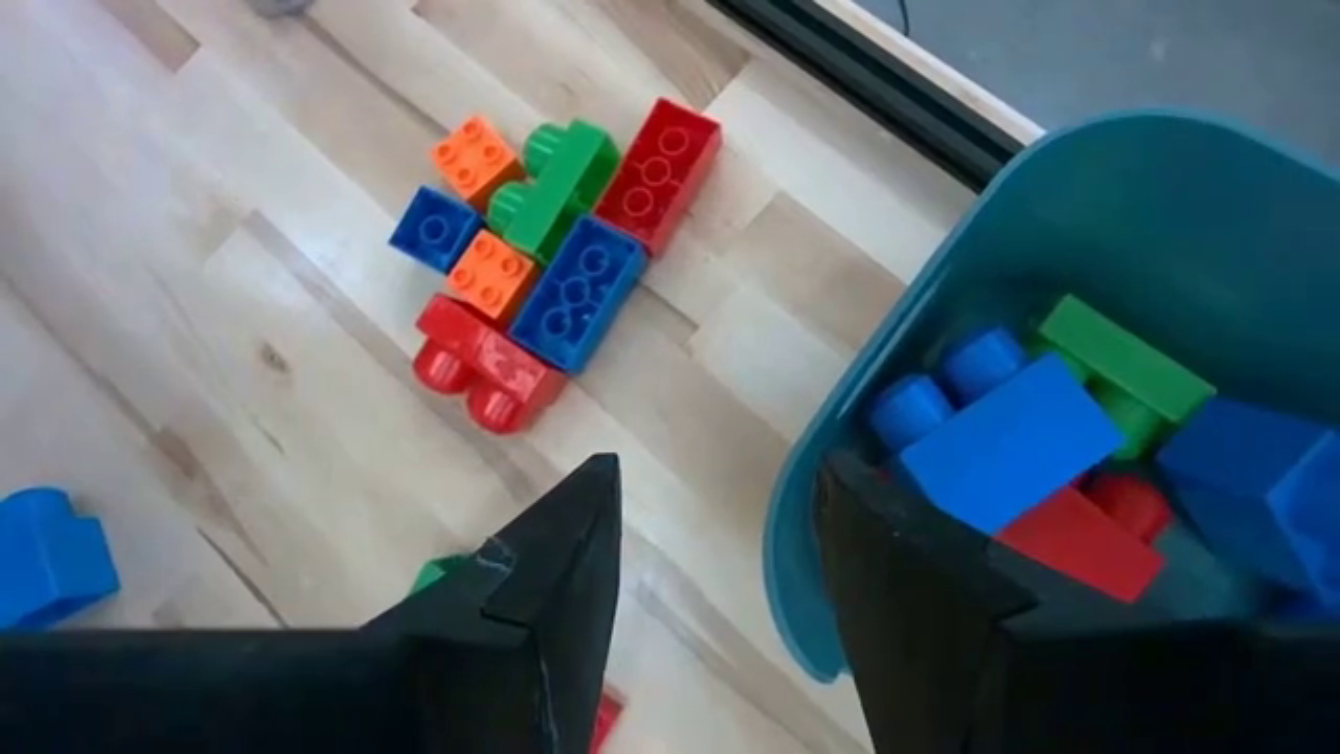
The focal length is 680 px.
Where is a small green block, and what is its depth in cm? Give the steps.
Location: (1091, 338)
Edge pixels: (1051, 313), (1197, 408)
Size in the image = sqrt((1197 - 1051)^2 + (408 - 313)^2) = 174 px
Real size ≈ 6.1 cm
Depth = focal length * real size / size in the image = 680 * 6.1 / 174 = 23.8 cm
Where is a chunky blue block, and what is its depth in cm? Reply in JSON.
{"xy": [57, 572], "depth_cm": 30.2}
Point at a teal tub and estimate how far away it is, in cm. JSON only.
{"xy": [1156, 212], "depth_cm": 21.0}
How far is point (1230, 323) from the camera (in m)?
0.231
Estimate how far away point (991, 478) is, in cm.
22.2
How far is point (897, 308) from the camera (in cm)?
18.2
